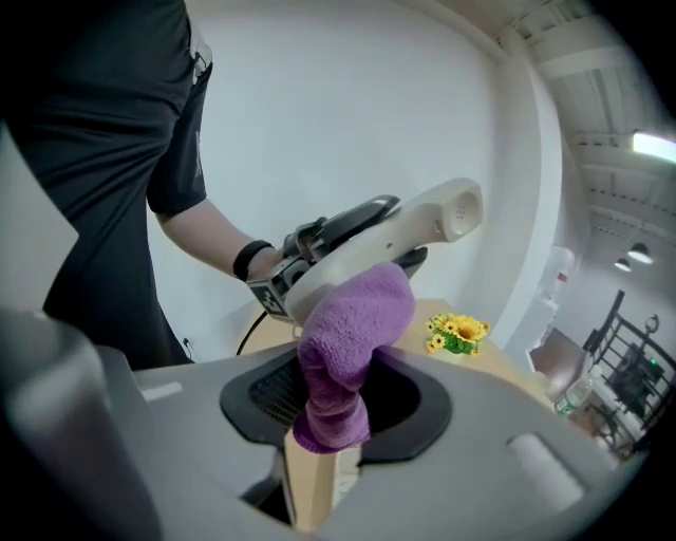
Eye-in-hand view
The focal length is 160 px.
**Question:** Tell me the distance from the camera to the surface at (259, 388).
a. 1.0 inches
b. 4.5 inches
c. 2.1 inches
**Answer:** c

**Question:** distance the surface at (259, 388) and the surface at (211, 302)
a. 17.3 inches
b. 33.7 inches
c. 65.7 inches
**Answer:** b

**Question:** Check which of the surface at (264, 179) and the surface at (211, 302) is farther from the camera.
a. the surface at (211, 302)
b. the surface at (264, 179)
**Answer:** a

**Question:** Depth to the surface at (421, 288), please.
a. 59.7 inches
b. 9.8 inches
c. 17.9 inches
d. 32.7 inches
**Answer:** d

